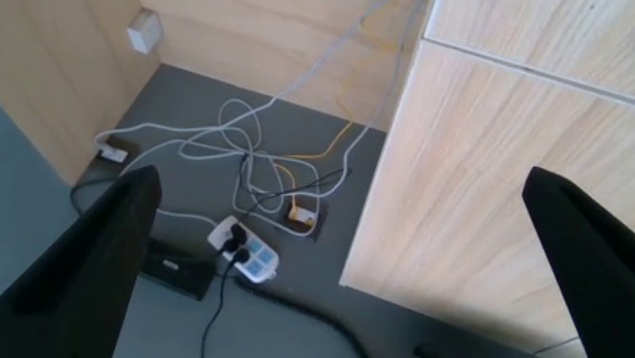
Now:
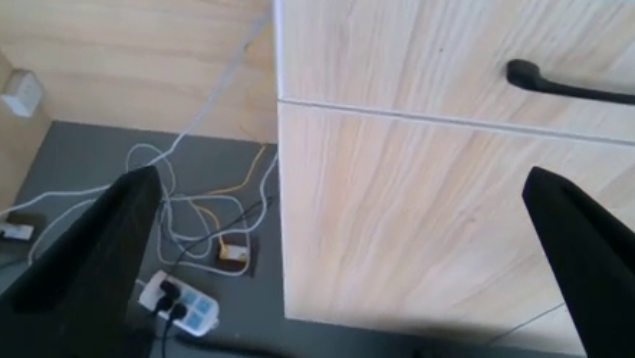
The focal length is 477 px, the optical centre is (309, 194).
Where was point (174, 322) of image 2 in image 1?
[235, 265]
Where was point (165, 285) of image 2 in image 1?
[235, 228]
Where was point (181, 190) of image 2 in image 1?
[265, 148]
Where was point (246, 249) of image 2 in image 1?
[314, 214]
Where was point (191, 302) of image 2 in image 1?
[255, 250]
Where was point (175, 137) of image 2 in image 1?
[269, 99]
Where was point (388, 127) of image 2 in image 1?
[515, 82]
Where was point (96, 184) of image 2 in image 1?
[190, 125]
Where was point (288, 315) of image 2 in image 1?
[342, 281]
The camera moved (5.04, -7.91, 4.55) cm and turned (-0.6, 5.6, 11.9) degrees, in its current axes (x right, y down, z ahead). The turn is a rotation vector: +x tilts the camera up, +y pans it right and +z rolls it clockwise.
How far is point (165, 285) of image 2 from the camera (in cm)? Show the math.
In image 1: (235, 228)
Lens distortion: small
Corrected for the turn = (235, 228) rotated by (0.6, -5.6, -11.9) degrees = (195, 243)
Shift in y = 243 - 285 = -42 px
Pixels from centre = 243 - 194 = 49 px
Depth = (focal length · move down - pixels from centre · move ahead) / shift = (477 · (-7.91) - 49 · 4.55) / (-42) = (-3773.07 - 222.95) / (-42) = -3996.02 / (-42) = 95.1 cm
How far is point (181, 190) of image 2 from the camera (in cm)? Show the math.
In image 1: (265, 148)
Lens distortion: small
Corrected for the turn = (265, 148) rotated by (0.6, -5.6, -11.9) degrees = (208, 157)
Shift in y = 157 - 190 = -33 px
Pixels from centre = 157 - 194 = -37 px
Depth = (focal length · move down - pixels from centre · move ahead) / shift = (477 · (-7.91) - (-37) · 4.55) / (-33) = (-3773.07 - (-168.35)) / (-33) = -3604.72 / (-33) = 109.2 cm
